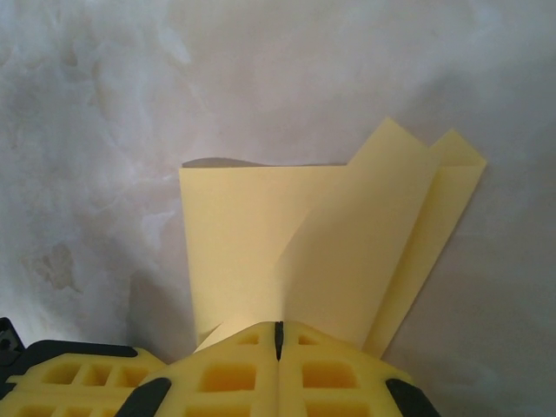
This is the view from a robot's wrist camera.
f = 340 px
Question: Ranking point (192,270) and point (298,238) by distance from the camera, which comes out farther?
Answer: Point (192,270)

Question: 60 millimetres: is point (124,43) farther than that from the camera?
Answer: Yes

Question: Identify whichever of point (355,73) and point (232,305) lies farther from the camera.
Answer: Point (232,305)

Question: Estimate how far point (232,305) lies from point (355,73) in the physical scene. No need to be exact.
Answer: 76 millimetres

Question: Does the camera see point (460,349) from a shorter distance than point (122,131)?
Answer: Yes

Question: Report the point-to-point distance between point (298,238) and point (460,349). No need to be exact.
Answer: 44 millimetres

